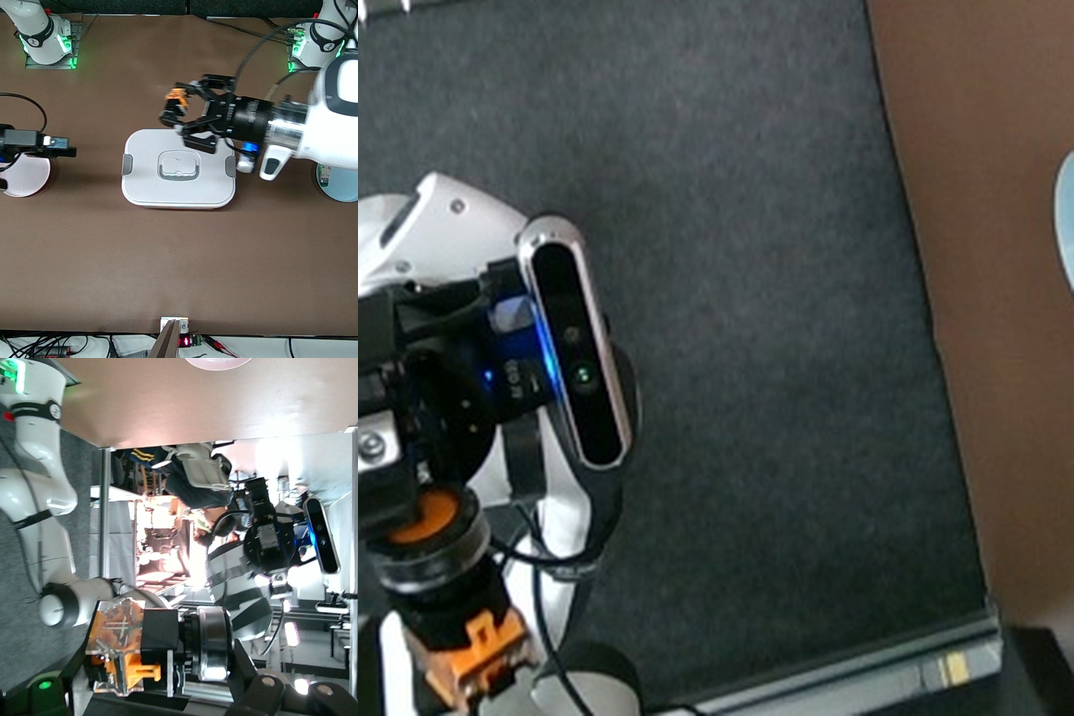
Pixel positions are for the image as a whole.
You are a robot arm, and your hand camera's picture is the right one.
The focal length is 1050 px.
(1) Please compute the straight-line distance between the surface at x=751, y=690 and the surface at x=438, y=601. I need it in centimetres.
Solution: 122.0
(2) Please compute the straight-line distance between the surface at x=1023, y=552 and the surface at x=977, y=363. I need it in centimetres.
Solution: 27.4
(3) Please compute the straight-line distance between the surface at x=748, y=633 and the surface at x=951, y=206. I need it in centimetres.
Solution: 76.4
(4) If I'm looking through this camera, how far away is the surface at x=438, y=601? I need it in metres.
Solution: 0.521
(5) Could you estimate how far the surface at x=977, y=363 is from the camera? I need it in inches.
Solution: 56.7
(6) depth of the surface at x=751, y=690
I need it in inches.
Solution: 65.3
